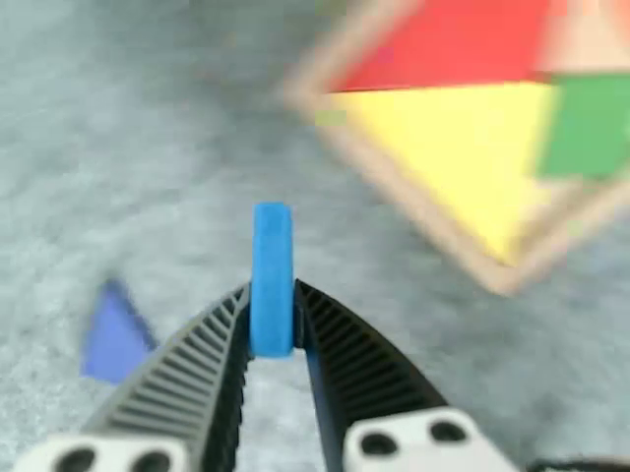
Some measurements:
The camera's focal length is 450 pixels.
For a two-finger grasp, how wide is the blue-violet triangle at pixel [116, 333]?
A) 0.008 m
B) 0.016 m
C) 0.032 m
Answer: C) 0.032 m
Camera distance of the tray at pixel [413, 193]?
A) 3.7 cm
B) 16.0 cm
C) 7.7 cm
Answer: B) 16.0 cm
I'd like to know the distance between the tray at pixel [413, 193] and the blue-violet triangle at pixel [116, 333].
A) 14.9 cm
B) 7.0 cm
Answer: A) 14.9 cm
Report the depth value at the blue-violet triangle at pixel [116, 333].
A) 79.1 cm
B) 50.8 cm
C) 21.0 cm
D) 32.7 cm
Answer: C) 21.0 cm
